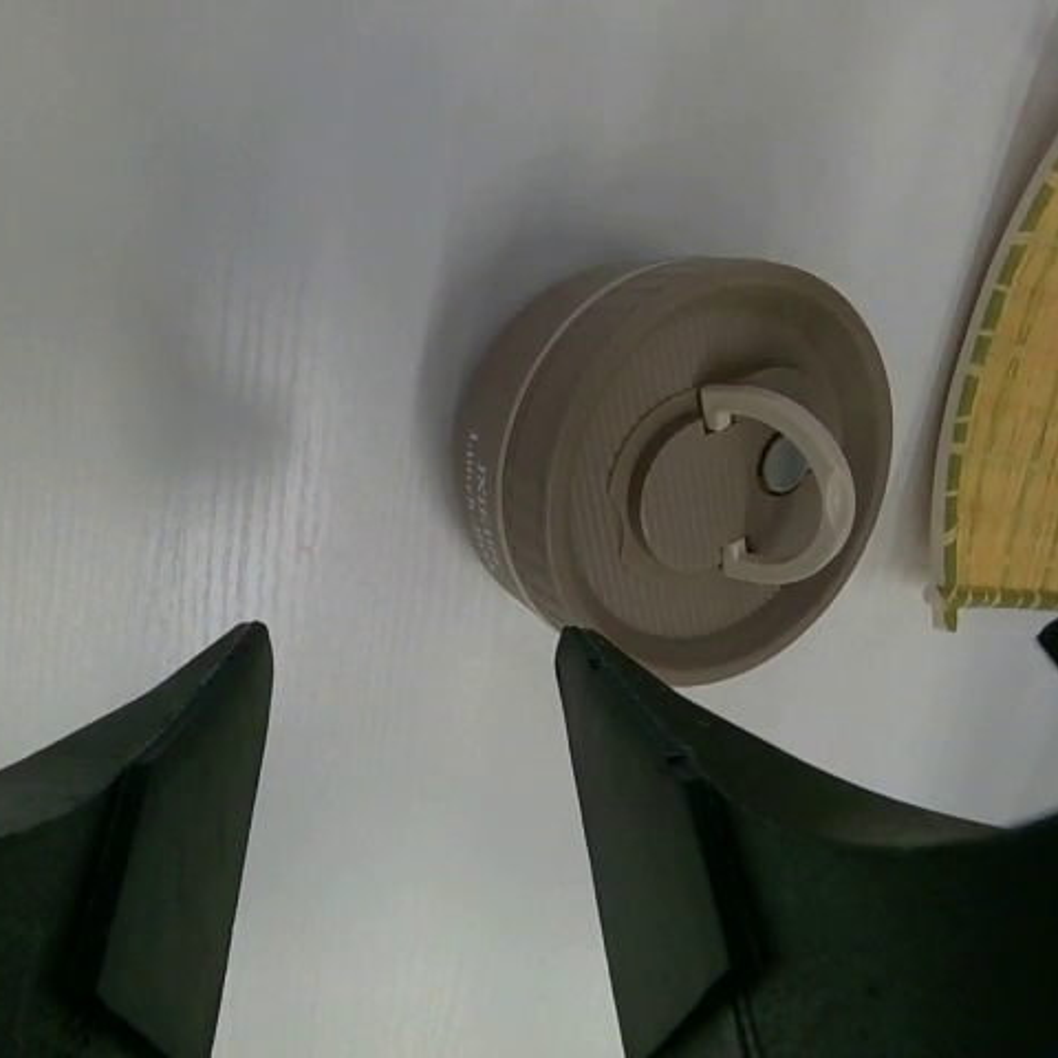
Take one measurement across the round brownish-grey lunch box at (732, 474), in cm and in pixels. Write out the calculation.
Physical size ≈ 12.2 cm
Opposite edges: (485, 355), (867, 539)
Apparent size = √((867 − 485)² + (539 − 355)²) = 424 px
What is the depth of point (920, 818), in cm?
7.0
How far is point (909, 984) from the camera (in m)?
0.050
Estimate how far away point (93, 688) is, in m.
0.239
